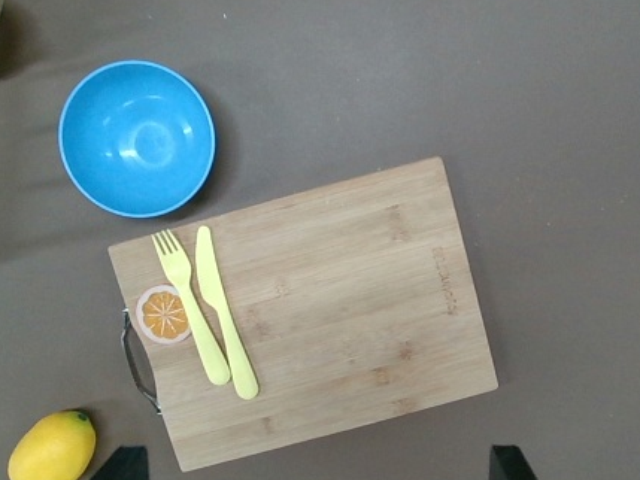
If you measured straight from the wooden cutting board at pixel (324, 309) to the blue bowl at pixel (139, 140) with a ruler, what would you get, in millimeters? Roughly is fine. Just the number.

236

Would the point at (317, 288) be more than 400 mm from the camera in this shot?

yes

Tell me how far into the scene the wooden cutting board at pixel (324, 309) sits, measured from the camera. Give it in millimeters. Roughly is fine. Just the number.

562

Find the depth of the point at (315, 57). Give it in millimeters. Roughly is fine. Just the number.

549

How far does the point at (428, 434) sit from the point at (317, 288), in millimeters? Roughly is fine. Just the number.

191

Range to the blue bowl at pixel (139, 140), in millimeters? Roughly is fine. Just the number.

551

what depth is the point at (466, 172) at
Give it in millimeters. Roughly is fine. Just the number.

553

